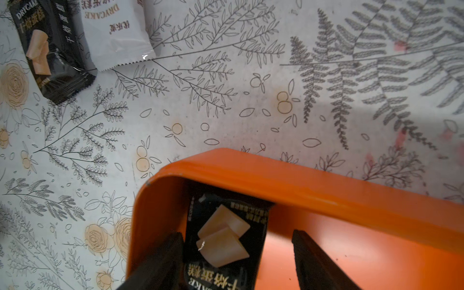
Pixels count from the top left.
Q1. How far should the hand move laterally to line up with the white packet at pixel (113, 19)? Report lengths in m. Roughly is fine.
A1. 0.08 m left

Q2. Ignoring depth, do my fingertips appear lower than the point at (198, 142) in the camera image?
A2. yes

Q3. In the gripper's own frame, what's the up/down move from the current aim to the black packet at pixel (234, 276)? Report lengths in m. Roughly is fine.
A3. 0.01 m down

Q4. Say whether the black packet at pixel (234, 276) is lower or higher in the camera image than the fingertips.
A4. lower

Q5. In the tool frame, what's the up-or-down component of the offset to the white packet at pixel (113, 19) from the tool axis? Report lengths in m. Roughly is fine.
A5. 0.11 m up

